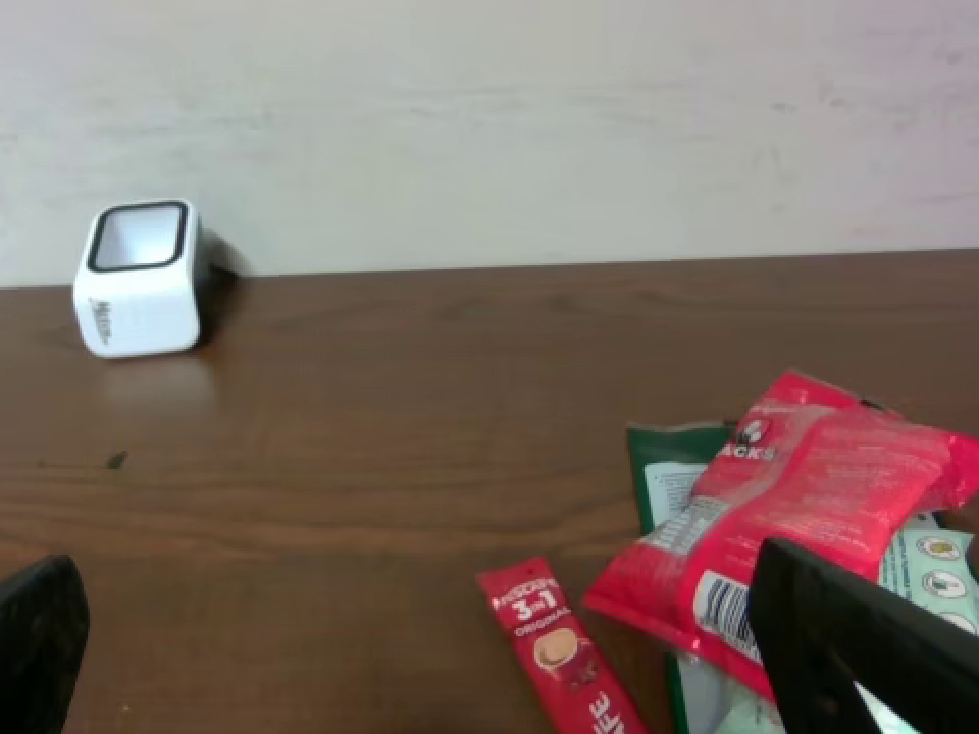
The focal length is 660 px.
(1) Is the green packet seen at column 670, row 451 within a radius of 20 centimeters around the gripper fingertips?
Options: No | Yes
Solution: No
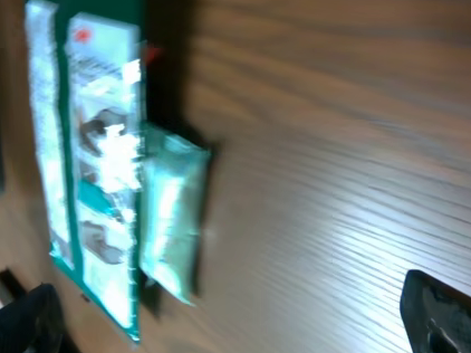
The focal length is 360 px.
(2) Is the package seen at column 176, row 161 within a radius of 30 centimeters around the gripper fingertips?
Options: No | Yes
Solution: Yes
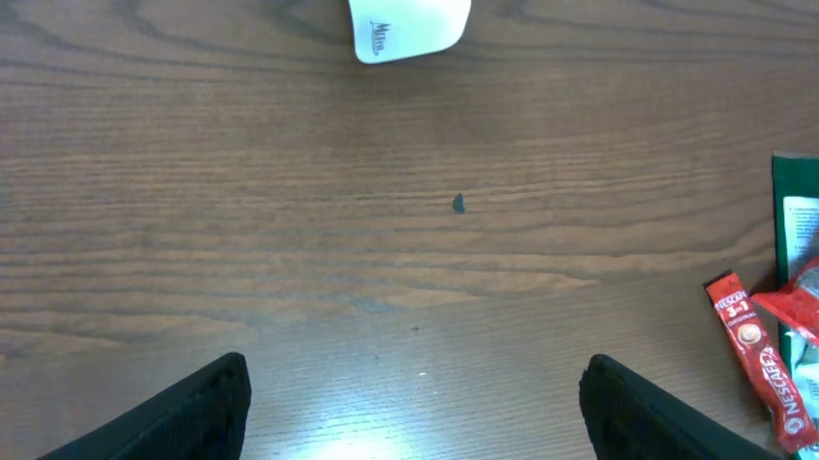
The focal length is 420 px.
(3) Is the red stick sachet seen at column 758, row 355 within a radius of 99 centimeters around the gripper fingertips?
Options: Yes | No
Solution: Yes
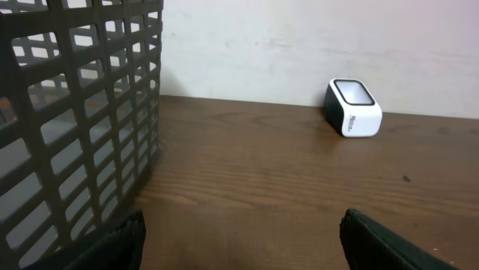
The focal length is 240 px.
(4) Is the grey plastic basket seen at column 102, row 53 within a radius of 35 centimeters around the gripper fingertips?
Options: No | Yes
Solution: Yes
